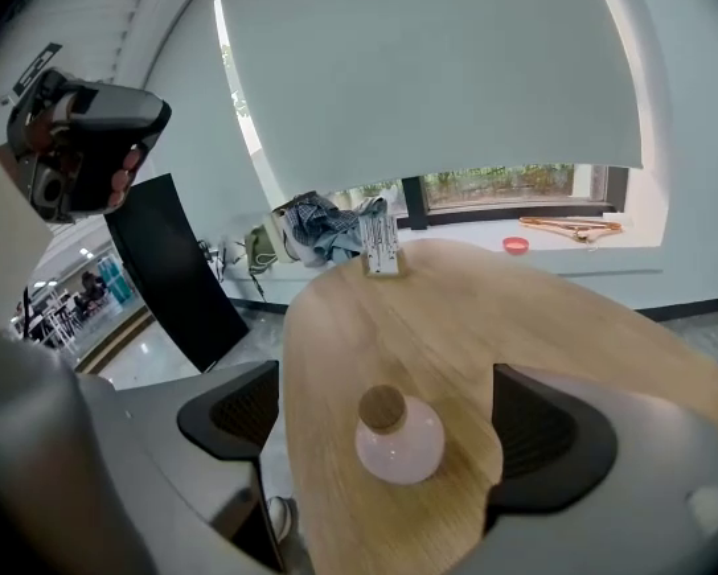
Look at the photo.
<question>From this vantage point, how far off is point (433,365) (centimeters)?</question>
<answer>~24.5 cm.</answer>
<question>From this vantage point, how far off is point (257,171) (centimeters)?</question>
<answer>~103.3 cm.</answer>
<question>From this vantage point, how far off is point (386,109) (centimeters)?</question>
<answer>~57.3 cm.</answer>
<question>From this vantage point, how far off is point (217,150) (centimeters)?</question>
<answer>~103.0 cm.</answer>
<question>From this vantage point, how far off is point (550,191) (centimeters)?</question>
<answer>~61.1 cm.</answer>
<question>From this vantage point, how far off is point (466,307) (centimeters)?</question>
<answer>~30.7 cm.</answer>
